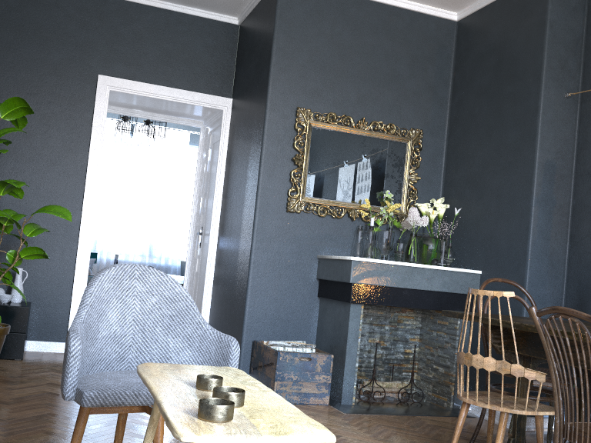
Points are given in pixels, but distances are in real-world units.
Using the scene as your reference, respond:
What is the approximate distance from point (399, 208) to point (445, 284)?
31.6 inches

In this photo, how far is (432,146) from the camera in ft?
17.6

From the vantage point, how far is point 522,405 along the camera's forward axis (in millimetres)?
2886

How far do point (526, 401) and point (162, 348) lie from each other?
1.48 metres

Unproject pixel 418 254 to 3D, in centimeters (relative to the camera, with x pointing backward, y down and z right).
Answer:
(-493, 24, 89)

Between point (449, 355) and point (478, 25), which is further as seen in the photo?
point (478, 25)

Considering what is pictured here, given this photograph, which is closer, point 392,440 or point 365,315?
point 392,440

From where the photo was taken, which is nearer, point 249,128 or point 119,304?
point 119,304

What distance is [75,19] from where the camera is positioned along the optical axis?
18.3ft

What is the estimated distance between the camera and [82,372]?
241 centimetres

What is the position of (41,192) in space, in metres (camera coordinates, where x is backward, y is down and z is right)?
(-5.46, -0.23, -2.03)

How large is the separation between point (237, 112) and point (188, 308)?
3311mm

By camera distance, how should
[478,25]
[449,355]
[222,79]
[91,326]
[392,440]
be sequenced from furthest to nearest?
[222,79], [478,25], [449,355], [392,440], [91,326]

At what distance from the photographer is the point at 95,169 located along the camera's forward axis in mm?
5567

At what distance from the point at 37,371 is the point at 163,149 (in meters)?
6.17

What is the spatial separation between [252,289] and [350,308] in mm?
759

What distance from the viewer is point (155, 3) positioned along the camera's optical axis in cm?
580

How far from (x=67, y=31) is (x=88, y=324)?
383cm

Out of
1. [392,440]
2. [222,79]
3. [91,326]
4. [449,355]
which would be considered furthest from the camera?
[222,79]

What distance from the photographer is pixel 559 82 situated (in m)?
4.43

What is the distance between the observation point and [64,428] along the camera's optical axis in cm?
320

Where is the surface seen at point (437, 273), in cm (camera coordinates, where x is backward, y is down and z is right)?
(-465, 35, 97)

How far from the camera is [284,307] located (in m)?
4.91
